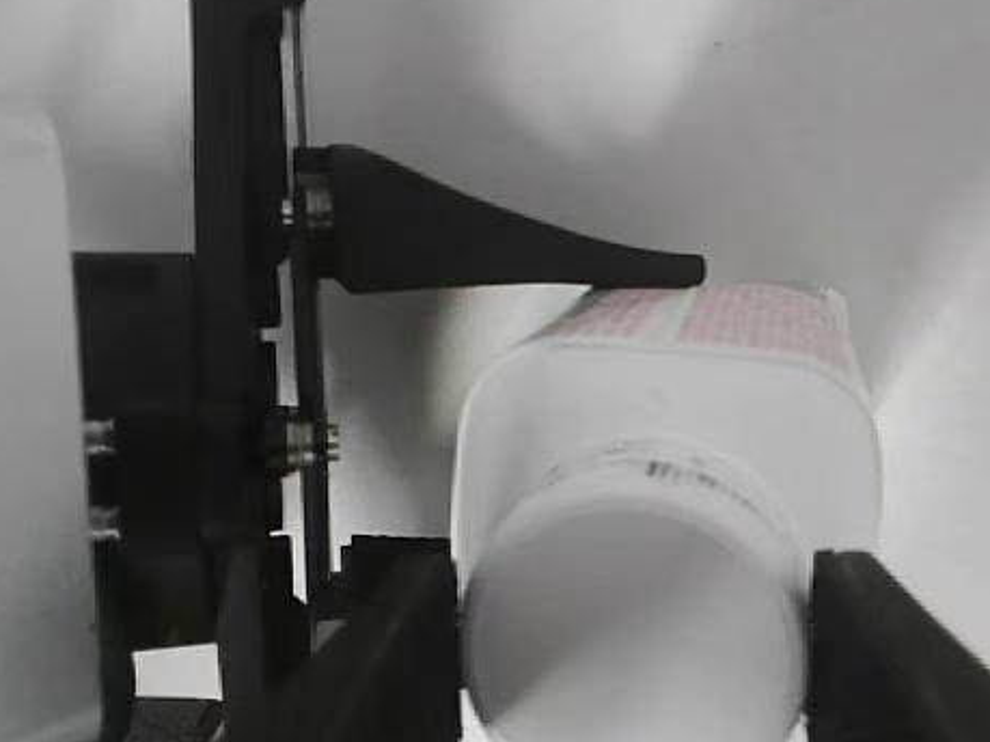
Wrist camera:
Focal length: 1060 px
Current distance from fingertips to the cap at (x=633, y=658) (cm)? 0.7
